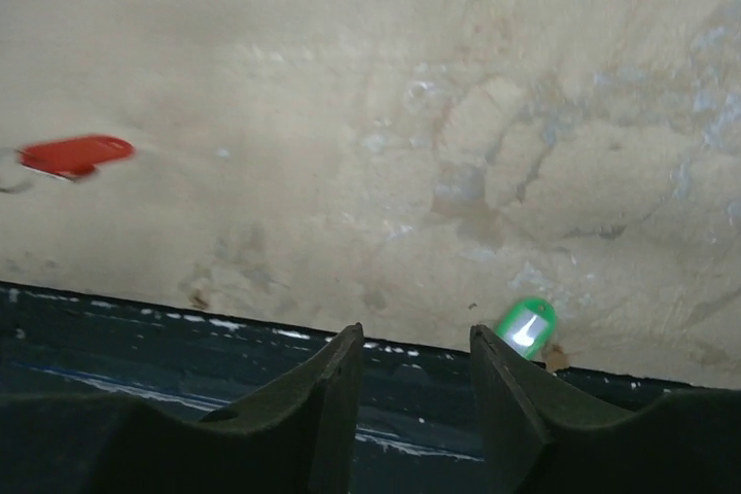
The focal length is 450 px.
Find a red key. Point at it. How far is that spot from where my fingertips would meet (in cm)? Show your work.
Where the fingertips would meet: at (417, 332), depth ~ 14.8 cm
Red key: at (67, 159), depth ~ 25.3 cm
Ahead = object depth - fingertip depth = 25.3 - 14.8 = 10.5 cm
Right of the fingertips ~ -20.2 cm
Down from the fingertips ~ -8.0 cm
Distance = sqrt(ahead**2 + right**2 + down**2) = sqrt(10.5**2 + (-20.2)**2 + (-8.0)**2) = 24.1 cm
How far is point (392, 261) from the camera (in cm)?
22.5
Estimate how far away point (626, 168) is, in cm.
18.3
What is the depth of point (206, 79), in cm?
21.5
